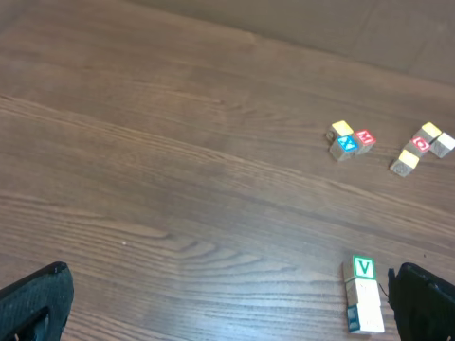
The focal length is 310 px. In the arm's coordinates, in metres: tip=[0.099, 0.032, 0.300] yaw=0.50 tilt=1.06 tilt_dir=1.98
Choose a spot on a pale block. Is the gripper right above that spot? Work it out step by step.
Pale block: pixel (364, 314)
Going straight down, the gripper lands: below the picture
Error right in the picture ≈ 0.216 m
Error up in the picture ≈ 0.041 m
Picture right, in the arm's axes = (cos(yaw), sin(yaw)) = (cos(0.50), sin(0.50)) = (0.878, 0.479)
Picture up, in the arm's axes = (-sin(yaw), cos(yaw)) = (-0.479, 0.878)
Move = error right × picture right + error up × picture up = 0.216 × (0.878, 0.479) + 0.041 × (-0.479, 0.878) = (0.170, 0.139) m
Goal = tip + move = (0.099, 0.032) + (0.170, 0.139) = (0.269, 0.171) m
Distance to move = √(0.170² + 0.139²) = 0.220 m
Lined up (within 0.02 m)? 0.220 ≥ 0.02, so no
